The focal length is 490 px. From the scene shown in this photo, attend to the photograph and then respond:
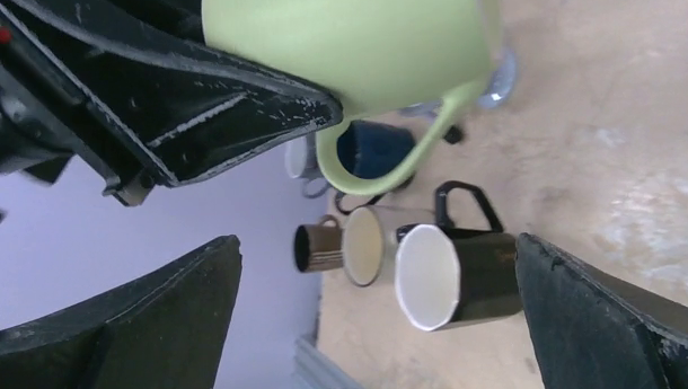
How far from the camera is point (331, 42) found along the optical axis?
0.558 ft

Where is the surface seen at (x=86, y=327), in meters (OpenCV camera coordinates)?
(-0.041, 0.021, 0.081)

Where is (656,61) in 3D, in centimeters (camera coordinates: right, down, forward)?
(22.7, -9.7, 33.6)

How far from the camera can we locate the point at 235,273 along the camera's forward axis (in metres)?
0.146

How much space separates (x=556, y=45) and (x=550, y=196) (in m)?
0.133

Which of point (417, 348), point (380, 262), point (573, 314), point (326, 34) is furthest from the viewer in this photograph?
point (417, 348)

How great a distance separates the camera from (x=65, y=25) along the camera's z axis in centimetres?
16.8

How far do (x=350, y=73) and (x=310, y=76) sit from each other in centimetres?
1.5

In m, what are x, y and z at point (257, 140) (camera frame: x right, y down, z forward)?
(-0.035, -0.022, 0.201)

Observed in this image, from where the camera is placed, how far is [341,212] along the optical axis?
76.3 cm

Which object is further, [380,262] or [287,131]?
[380,262]

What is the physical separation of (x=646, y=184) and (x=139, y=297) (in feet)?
1.166

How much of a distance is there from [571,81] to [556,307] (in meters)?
0.348

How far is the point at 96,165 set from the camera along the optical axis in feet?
0.666

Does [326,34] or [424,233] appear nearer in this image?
[326,34]

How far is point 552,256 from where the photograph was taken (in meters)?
0.117

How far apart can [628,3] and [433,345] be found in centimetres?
38.9

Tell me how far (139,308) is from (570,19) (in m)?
0.424

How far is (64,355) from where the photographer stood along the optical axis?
0.074 m

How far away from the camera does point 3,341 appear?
0.074m

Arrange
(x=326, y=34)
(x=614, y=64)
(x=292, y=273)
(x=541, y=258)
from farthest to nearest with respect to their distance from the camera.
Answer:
(x=292, y=273)
(x=614, y=64)
(x=326, y=34)
(x=541, y=258)

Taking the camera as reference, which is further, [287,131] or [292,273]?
[292,273]

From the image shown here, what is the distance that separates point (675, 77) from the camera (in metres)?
0.325
